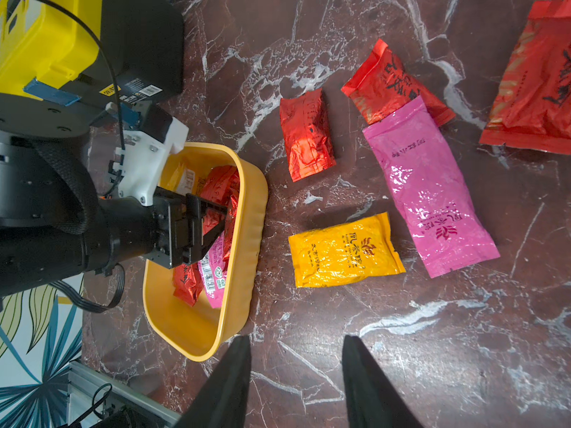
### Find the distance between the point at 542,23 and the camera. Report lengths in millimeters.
170

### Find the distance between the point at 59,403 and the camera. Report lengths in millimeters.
630

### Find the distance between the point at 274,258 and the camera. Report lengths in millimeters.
319

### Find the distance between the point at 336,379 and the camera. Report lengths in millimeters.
268

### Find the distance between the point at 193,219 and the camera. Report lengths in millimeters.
248

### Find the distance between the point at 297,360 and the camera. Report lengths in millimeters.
295

